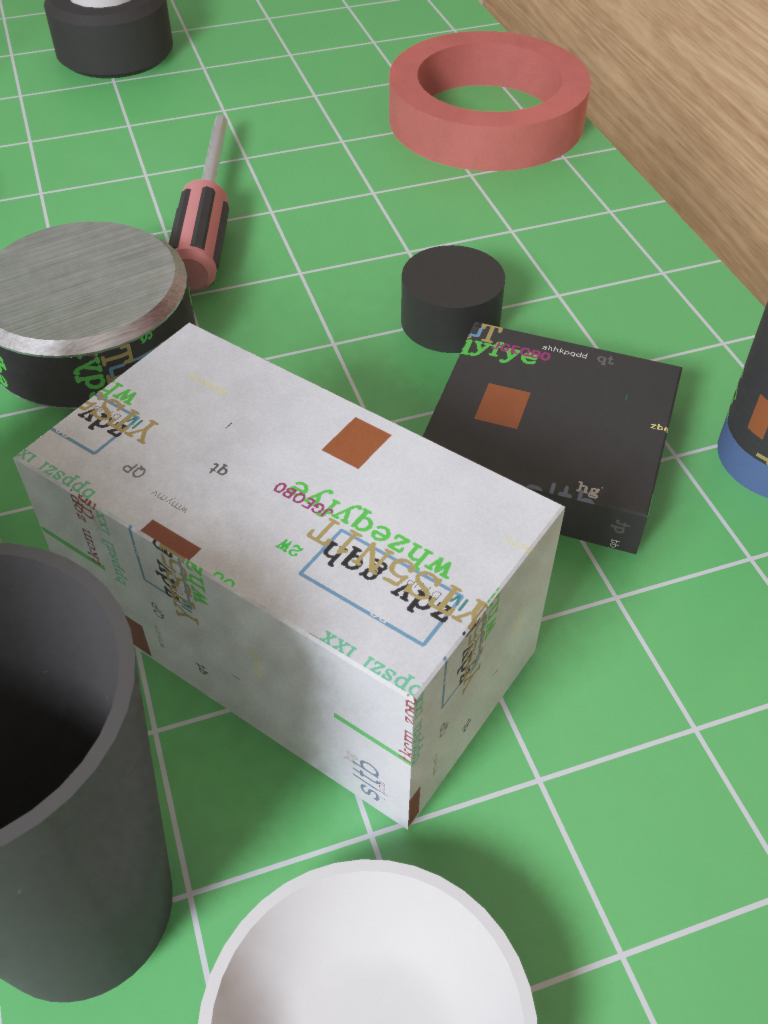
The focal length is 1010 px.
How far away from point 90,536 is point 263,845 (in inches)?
3.93

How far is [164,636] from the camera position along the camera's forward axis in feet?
0.990

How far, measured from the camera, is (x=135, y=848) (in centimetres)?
21.5

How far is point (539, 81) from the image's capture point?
554 mm

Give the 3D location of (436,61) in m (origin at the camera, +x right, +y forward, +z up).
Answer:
(0.029, 0.550, 0.246)

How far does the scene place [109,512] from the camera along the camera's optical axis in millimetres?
268

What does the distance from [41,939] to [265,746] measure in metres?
0.102

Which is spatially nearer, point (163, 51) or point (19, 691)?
point (19, 691)

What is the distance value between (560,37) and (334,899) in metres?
0.965

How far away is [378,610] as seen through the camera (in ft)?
0.811

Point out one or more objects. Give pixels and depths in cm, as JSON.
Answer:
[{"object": "can", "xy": [85, 308], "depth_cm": 38.4}, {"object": "box", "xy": [562, 426], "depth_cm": 36.2}]

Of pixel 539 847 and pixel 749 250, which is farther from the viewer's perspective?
pixel 749 250

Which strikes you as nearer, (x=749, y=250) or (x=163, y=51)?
(x=163, y=51)

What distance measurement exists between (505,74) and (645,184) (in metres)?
0.119

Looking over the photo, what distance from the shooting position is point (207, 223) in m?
0.444

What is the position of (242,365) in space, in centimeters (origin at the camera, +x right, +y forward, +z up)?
(-4.3, 30.6, 4.5)

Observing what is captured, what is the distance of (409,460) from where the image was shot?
28.0 cm

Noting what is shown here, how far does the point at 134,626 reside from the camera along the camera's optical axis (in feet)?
1.024
